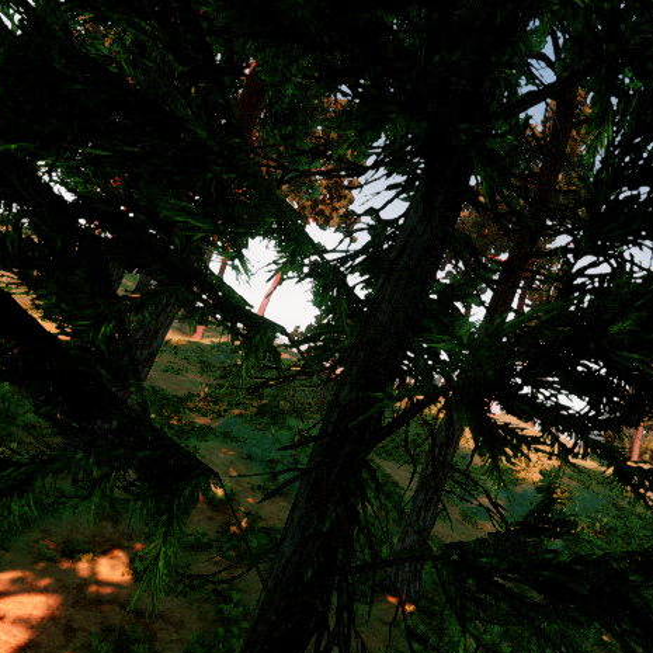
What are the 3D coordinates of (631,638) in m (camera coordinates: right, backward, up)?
(1.84, -2.49, -1.88)

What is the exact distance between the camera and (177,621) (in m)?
7.01

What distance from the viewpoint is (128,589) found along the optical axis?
7466 millimetres

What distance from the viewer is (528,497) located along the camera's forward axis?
20242 mm

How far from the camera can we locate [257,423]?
18817mm

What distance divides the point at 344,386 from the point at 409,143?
1462mm

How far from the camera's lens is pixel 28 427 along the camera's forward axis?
11.3 meters

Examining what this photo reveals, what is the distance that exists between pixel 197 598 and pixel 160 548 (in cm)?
677

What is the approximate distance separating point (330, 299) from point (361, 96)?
116cm

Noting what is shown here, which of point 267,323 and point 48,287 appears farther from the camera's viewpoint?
point 267,323

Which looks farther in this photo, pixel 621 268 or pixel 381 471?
pixel 381 471

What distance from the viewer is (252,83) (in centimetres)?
1135

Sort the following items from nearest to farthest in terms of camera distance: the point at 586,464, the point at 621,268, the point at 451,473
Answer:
the point at 621,268 → the point at 451,473 → the point at 586,464

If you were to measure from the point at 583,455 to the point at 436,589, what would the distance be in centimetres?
1039

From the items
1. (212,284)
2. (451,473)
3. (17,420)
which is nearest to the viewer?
(212,284)

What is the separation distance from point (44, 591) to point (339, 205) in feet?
117

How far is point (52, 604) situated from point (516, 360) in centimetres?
771

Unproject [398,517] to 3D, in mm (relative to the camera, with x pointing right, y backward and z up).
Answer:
(2284, -13684, -5946)

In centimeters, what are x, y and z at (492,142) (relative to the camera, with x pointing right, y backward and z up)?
(69, -180, 76)

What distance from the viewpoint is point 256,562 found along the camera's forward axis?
2573mm

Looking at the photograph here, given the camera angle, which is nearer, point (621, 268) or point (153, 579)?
point (621, 268)

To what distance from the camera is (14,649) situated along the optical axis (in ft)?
19.2

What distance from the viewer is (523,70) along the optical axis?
3.87 m
